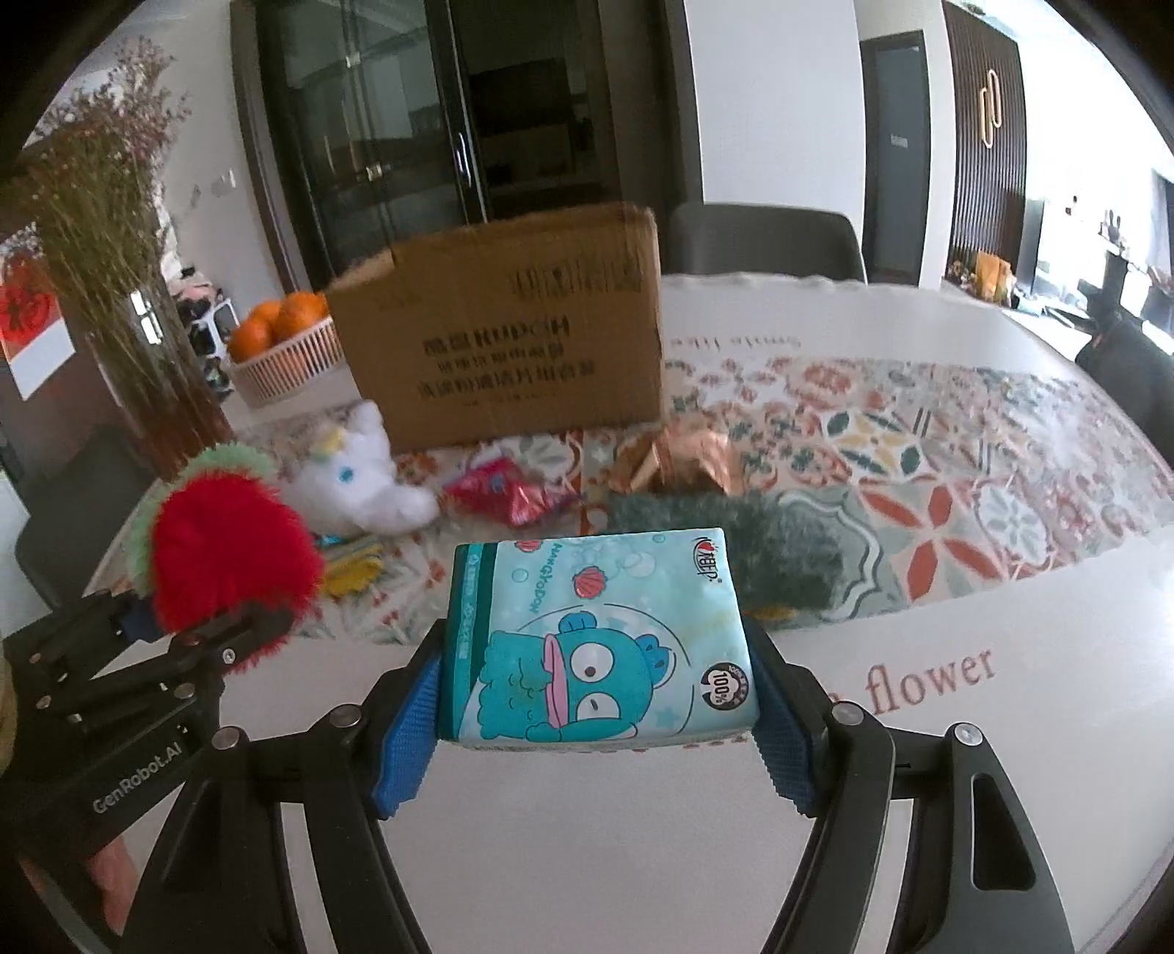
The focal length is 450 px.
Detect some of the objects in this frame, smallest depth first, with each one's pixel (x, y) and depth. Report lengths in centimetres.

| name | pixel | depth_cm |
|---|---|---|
| white plush toy | [348, 486] | 25.9 |
| brown plastic wrapper | [676, 459] | 26.3 |
| pink candy wrapper | [500, 489] | 26.9 |
| brown cardboard box | [549, 321] | 28.0 |
| orange fruit | [254, 336] | 44.6 |
| orange fruit | [300, 311] | 46.0 |
| white plastic basket | [276, 374] | 48.2 |
| gray chair | [703, 238] | 64.0 |

